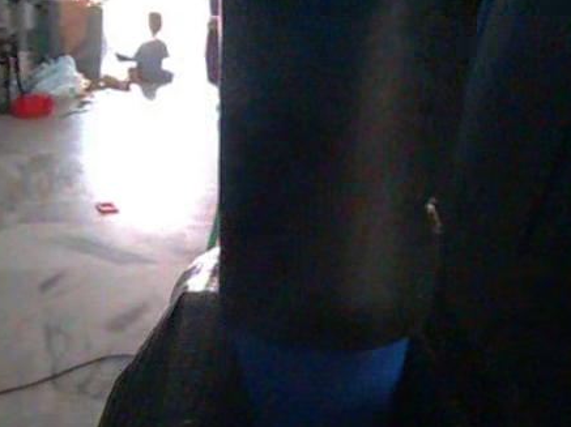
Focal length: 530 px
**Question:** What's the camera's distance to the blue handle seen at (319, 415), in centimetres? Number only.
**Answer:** 6.2

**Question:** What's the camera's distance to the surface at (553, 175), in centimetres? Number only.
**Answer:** 65.6

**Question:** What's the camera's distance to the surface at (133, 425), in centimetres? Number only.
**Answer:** 5.7

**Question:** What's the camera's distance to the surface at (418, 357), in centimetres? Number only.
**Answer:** 6.5

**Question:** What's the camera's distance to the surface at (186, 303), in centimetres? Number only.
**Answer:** 6.8

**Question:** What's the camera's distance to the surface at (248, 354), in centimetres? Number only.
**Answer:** 6.2

